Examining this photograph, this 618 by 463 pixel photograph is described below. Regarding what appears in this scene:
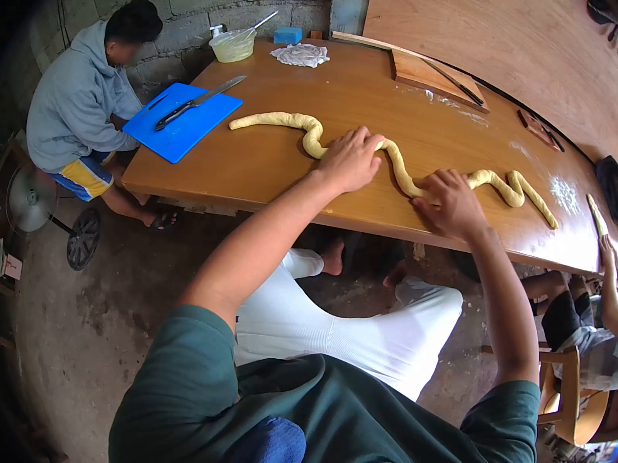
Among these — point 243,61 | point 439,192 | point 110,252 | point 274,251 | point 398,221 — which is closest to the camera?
point 274,251

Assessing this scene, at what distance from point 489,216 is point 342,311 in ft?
2.791

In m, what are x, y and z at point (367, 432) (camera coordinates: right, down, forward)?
(0.062, 0.233, 0.195)

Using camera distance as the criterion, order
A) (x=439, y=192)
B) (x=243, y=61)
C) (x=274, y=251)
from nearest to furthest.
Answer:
(x=274, y=251) → (x=439, y=192) → (x=243, y=61)

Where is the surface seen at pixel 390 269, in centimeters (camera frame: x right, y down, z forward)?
(38.7, 18.3, 108.1)

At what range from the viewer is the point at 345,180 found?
1.254 ft

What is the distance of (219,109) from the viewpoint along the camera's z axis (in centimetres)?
51.0

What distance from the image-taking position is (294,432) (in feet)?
0.581

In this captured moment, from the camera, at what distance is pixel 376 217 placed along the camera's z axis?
1.339ft

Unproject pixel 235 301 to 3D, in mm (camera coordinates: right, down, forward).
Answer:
(-97, 91, 292)

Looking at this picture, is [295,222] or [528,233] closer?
[295,222]

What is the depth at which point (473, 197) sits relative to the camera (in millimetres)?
343

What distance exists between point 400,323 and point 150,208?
4.983ft

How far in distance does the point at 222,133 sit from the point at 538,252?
32.30 inches

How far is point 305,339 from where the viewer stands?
1.667 ft

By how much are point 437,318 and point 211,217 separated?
124.5cm

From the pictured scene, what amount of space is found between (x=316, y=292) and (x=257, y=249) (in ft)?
2.942

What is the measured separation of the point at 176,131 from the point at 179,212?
37.75 inches

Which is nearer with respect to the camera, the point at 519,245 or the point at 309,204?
the point at 309,204

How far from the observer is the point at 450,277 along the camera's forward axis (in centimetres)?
116.1

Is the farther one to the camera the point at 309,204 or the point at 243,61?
the point at 243,61

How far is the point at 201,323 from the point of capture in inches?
8.87

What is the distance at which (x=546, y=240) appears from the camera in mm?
396
